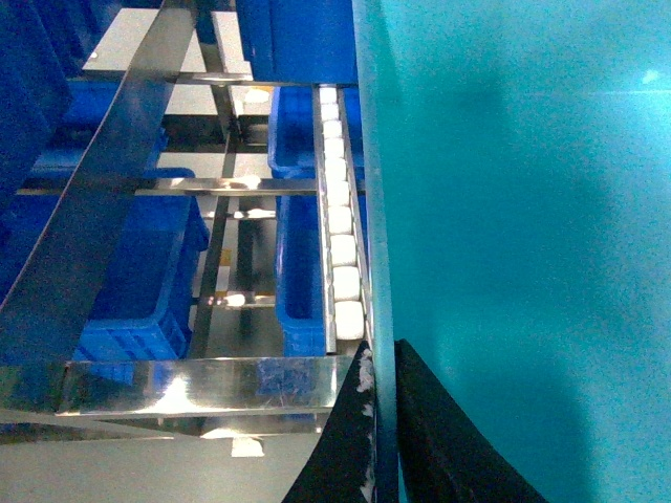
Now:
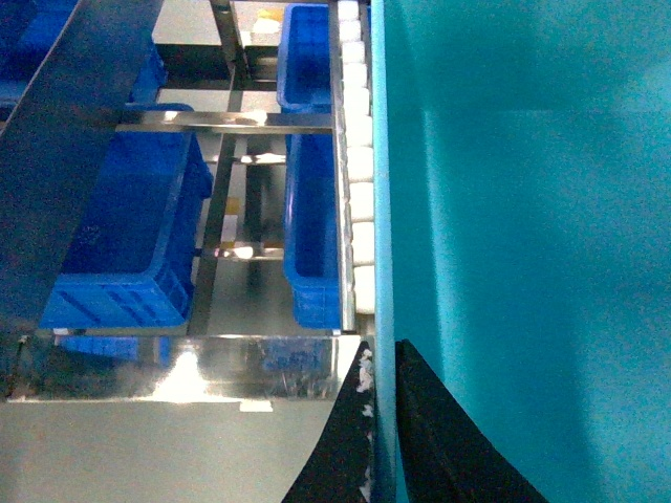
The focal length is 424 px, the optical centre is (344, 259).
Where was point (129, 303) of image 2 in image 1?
[132, 347]
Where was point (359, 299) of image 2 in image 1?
[339, 328]
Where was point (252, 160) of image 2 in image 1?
[243, 216]
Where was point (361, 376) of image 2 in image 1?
on the gripper
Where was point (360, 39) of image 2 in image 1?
[338, 118]
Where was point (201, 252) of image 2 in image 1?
[198, 300]
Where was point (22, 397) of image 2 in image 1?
[66, 412]
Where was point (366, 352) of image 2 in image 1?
on the gripper
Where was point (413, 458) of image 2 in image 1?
on the gripper
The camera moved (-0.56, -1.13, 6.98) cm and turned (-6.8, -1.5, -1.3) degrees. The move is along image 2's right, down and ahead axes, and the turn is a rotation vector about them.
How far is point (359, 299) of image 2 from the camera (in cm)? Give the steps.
Same point in image 1: (339, 328)
Lens distortion: small
Corrected for the turn = (339, 328) rotated by (6.8, 1.5, 1.3) degrees = (349, 277)
Parallax in y = 277 − 299 = -22 px
Pixels from centre = 277 − 259 = 18 px
Depth = (focal length × move down − pixels from centre × move ahead) / parallax = (424 × (-1.13) − 18 × 6.98) / (-22) = (-479.12 − 125.64) / (-22) = -604.76 / (-22) = 27.5 cm
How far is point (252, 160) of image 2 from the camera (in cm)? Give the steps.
Same point in image 1: (243, 216)
Lens distortion: small
Corrected for the turn = (243, 216) rotated by (6.8, 1.5, 1.3) degrees = (254, 162)
Parallax in x = 254 − 252 = 2 px, too small to triangulate
Depth by eye ≈ 93.0 cm
